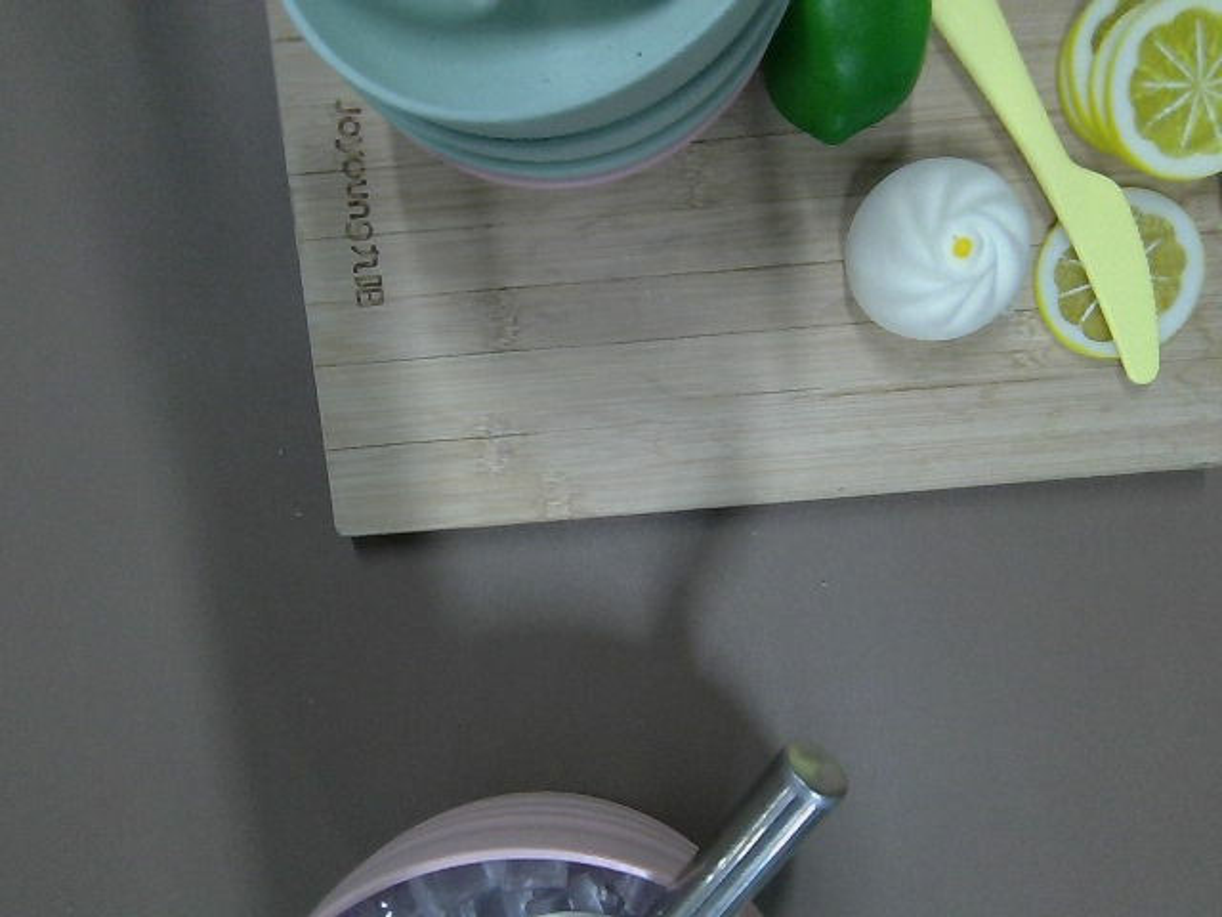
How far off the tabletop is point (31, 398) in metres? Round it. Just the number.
0.00

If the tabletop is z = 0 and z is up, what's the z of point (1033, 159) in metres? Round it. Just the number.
0.02

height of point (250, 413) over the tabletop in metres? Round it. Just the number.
0.00

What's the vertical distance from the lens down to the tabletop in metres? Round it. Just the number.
0.34

